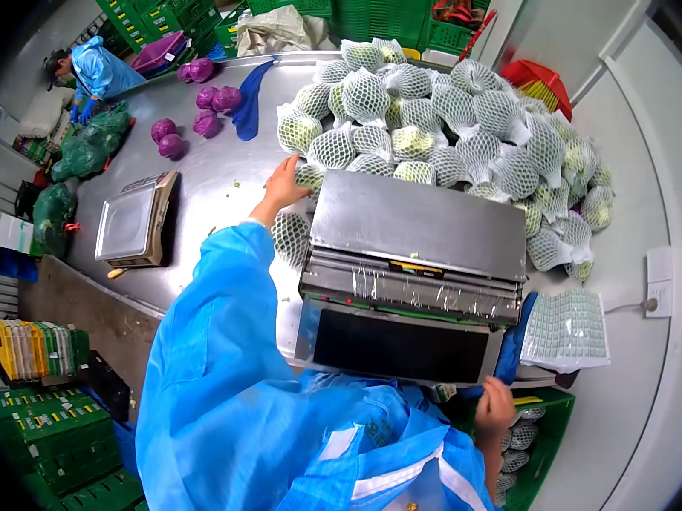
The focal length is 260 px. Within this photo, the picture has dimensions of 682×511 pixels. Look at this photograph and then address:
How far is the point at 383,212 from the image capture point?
53.6 centimetres

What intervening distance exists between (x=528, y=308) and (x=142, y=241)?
116.1cm

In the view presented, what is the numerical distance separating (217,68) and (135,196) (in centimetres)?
66.9

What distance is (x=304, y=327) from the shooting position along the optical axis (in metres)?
0.570

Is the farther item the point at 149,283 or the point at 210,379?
the point at 149,283

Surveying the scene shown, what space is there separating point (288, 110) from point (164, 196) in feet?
1.589

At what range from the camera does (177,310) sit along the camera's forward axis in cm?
27.1

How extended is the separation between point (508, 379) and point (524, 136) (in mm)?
643

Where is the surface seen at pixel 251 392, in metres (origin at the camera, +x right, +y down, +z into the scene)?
(-0.076, 0.115, 0.189)

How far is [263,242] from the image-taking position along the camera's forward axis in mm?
429

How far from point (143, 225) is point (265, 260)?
0.536m

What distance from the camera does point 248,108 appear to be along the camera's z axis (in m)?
0.787

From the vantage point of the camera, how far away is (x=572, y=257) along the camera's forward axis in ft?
1.665

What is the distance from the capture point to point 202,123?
0.733 m

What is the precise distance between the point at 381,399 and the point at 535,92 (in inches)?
42.37

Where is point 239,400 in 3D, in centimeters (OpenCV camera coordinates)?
(-8.3, 11.6, 17.7)

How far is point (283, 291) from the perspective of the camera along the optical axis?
68.2 centimetres

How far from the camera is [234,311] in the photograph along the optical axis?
31.6 cm

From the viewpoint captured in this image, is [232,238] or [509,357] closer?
[232,238]

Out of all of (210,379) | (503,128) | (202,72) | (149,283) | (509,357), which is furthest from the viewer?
(202,72)

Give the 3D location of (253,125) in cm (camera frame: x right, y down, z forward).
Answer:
(-30.0, -43.9, 77.6)

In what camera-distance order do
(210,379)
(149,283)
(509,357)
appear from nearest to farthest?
(210,379), (509,357), (149,283)

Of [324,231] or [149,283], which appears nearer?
[324,231]
